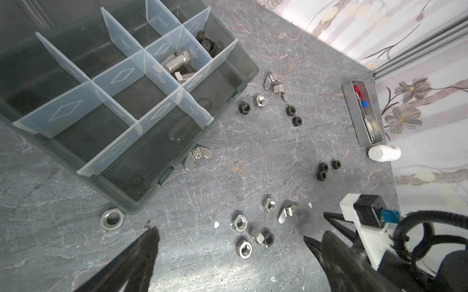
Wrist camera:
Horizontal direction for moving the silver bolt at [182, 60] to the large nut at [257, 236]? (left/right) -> Right
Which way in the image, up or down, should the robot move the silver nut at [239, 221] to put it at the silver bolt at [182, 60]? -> Up
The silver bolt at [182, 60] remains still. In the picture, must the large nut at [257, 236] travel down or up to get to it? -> Up
